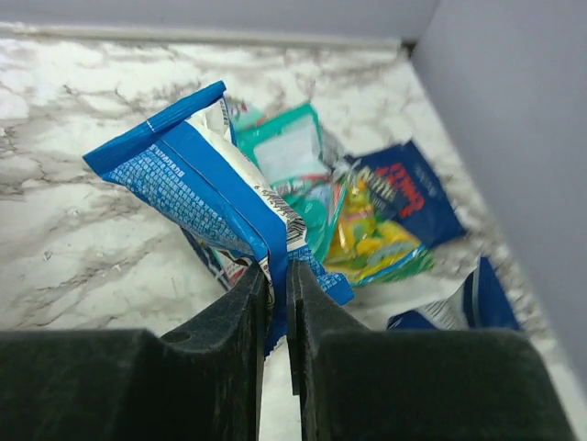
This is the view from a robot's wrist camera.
**Question:** Can you tell me whether the spot at column 127, row 171 or the spot at column 287, row 63 is closer to the camera?
a: the spot at column 127, row 171
b: the spot at column 287, row 63
**Answer:** a

**Question:** in the picture how much farther away the spot at column 501, row 244 is than the spot at column 171, row 163
a: 12.2 centimetres
b: 26.7 centimetres
c: 18.1 centimetres
**Answer:** b

**Question:** Answer this for the image: the spot at column 341, row 16 closer to the camera than the spot at column 252, row 394?
a: Yes
b: No
**Answer:** b

